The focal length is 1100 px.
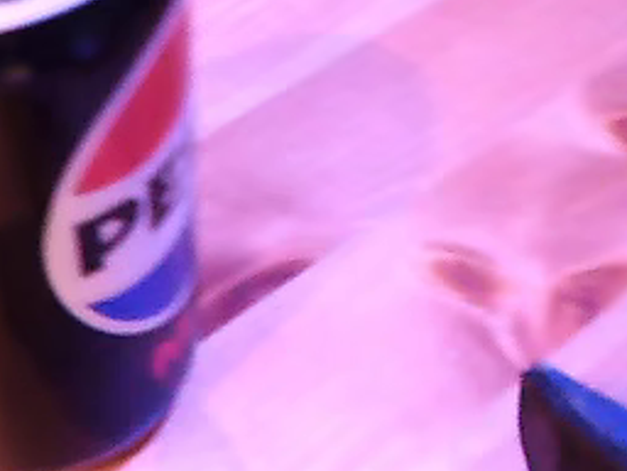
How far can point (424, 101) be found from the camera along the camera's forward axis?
280 mm

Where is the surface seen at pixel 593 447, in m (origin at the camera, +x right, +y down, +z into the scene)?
(0.028, 0.021, 0.119)

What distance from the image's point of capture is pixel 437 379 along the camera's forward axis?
0.225 metres

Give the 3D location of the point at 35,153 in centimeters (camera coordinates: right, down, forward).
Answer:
(-3.6, -1.1, 14.1)

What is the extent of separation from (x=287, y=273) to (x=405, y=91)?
0.218ft

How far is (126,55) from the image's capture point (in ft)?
0.462

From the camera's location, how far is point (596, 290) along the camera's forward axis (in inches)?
9.56

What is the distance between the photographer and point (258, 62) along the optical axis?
28.7 centimetres

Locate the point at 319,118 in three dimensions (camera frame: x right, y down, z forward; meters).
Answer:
(0.002, -0.029, 0.273)

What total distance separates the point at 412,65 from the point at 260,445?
0.119 m

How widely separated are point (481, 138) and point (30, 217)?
147 millimetres

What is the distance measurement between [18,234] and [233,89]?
13.5 cm

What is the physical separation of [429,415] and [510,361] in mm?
21

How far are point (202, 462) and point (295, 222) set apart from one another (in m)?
0.064

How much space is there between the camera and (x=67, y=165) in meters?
0.146

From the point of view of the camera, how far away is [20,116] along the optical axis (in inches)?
5.34

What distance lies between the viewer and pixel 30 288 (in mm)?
159

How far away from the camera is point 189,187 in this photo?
0.591 ft
